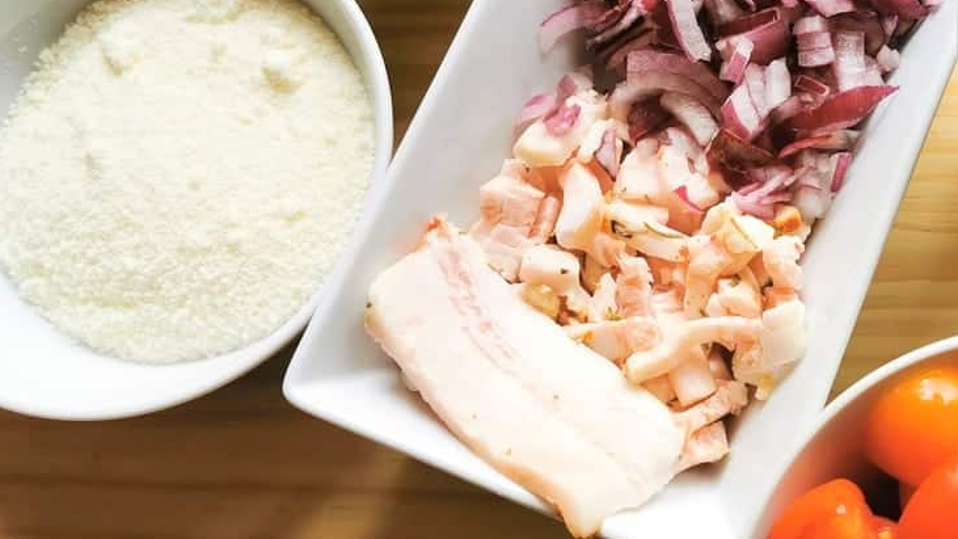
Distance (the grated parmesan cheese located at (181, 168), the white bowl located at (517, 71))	3 inches
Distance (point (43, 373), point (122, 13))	4 inches
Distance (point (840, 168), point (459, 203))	4 inches
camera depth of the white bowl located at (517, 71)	19 inches
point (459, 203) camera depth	19 inches
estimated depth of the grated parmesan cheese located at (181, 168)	19 inches
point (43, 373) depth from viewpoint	19 inches
